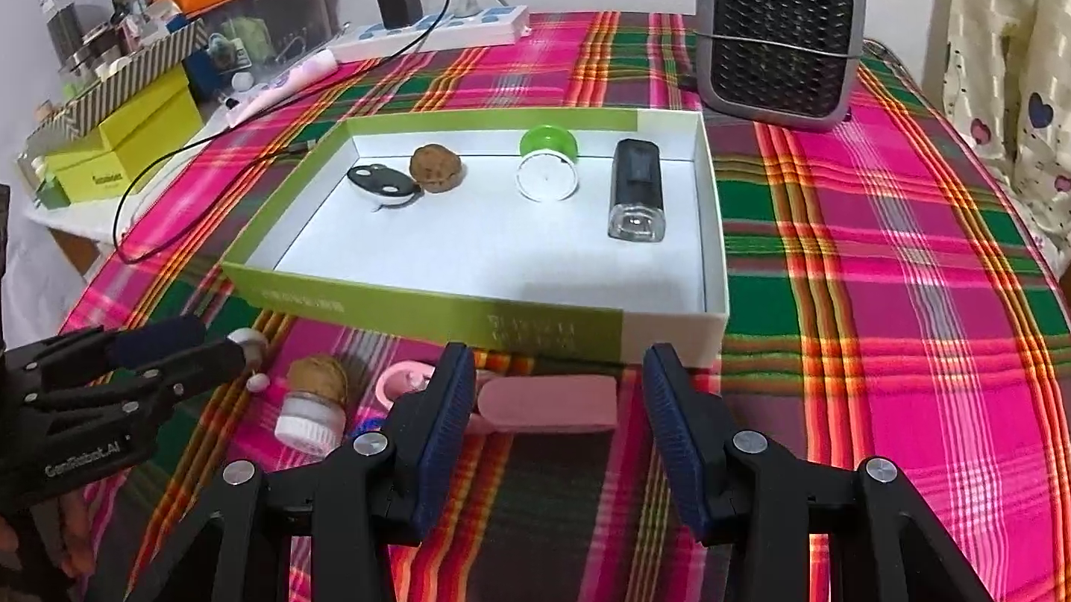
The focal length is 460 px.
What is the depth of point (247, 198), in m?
0.303
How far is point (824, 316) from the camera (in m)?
0.182
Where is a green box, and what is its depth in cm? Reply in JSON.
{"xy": [424, 303], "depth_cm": 17.2}
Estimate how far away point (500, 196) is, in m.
0.264
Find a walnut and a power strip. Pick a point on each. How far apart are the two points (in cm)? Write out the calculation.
Walnut: pixel (439, 167), depth: about 25.8 cm
Power strip: pixel (444, 32), depth: about 46.1 cm
Difference in the image plane: about 19.5 cm
Depth difference = 46.1 - 25.8 = 20.3 cm
Total distance = sqrt(difference in the image plane^2 + depth difference^2) = sqrt(19.5^2 + 20.3^2) = 28.1 cm
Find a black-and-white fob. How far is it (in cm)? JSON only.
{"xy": [383, 182], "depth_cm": 25.7}
